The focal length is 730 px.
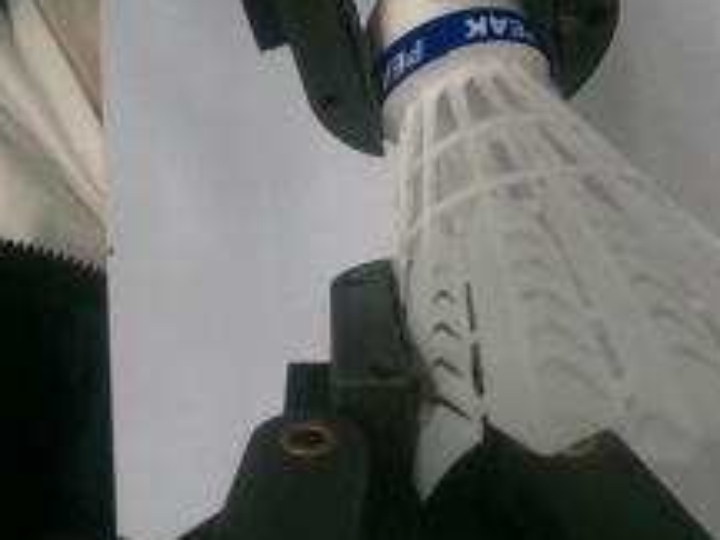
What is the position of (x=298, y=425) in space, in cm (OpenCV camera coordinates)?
(-0.6, 1.6, 7.4)

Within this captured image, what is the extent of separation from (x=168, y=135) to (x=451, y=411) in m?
0.172

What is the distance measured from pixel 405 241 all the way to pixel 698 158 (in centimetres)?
15.0

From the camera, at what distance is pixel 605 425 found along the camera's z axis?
0.069 meters

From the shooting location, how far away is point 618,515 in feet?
0.206

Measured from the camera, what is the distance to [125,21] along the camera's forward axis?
0.777 feet

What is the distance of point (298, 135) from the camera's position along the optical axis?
218mm

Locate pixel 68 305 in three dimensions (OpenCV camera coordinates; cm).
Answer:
(-9.6, 1.2, 23.3)

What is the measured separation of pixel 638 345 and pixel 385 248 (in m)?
0.139

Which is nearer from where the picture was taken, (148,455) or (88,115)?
(148,455)

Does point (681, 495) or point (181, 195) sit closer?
point (681, 495)

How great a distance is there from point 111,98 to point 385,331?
180 millimetres

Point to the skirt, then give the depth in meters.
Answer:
[598,321], 0.069 meters

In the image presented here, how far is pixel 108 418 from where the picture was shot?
21.6 cm

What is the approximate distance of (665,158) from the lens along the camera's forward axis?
0.667ft

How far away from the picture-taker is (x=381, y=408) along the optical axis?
7.5 cm

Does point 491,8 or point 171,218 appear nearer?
point 491,8

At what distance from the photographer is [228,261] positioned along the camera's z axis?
0.209 metres
